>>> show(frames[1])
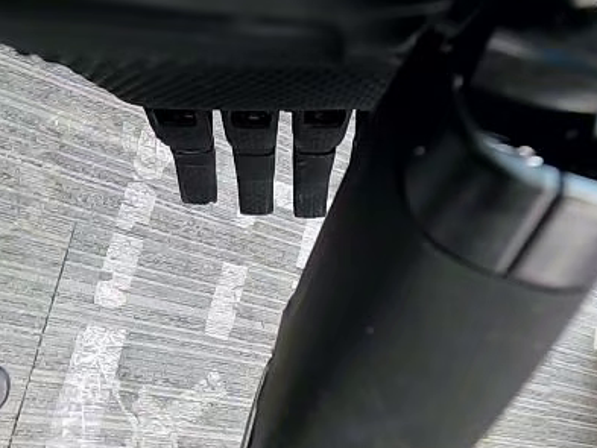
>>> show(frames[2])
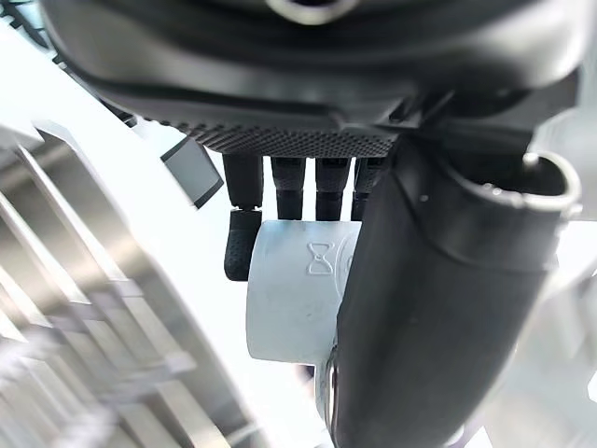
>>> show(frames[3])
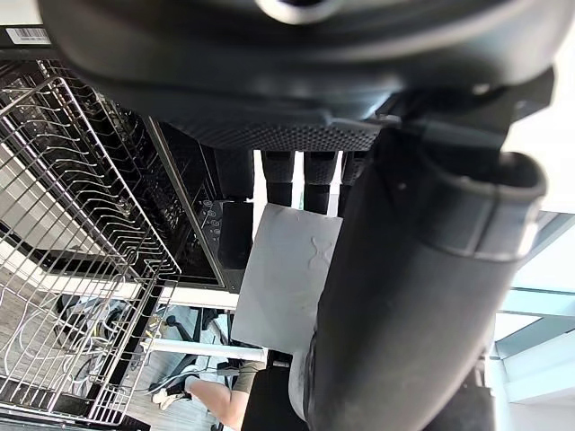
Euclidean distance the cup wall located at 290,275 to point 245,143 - 0.05 m
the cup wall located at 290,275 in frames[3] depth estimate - 0.11 m
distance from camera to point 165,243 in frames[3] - 0.61 m
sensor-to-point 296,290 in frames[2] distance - 0.11 m
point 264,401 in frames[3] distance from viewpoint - 0.10 m
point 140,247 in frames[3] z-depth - 0.61 m
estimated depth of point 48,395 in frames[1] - 0.53 m
